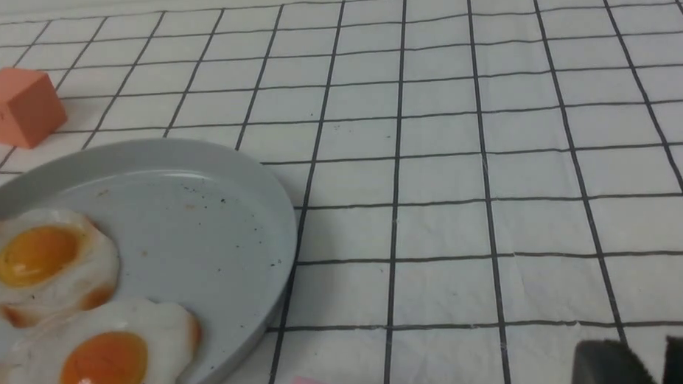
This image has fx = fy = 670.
Question: Estimate how far from the lens the spot at pixel 502,24 is. Report lengths in m.
Answer: roughly 0.471 m

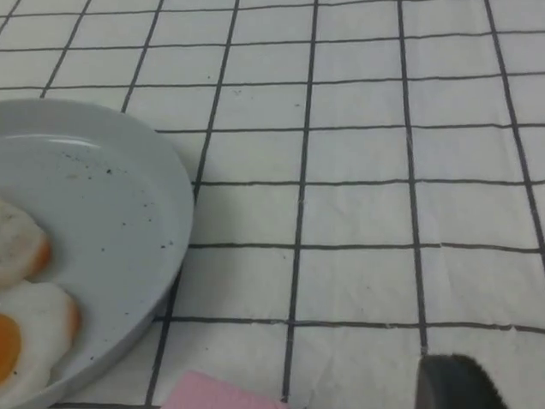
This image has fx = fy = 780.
Question: Estimate how far from the lens the spot at pixel 105,207 is. Report lengths in m.
Answer: roughly 0.343 m

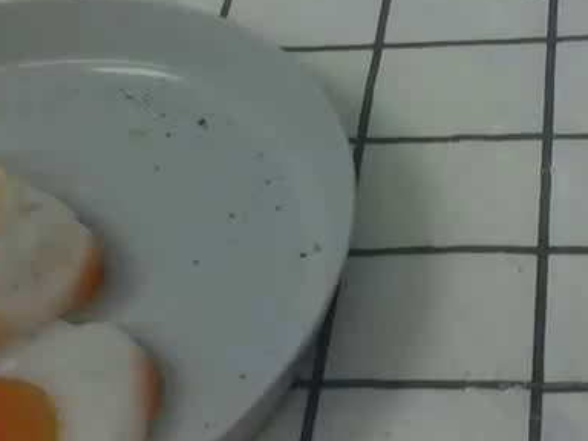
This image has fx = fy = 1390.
Question: Estimate how far from the lens the spot at pixel 547,250 is. Report lengths in m.
Answer: roughly 0.316 m

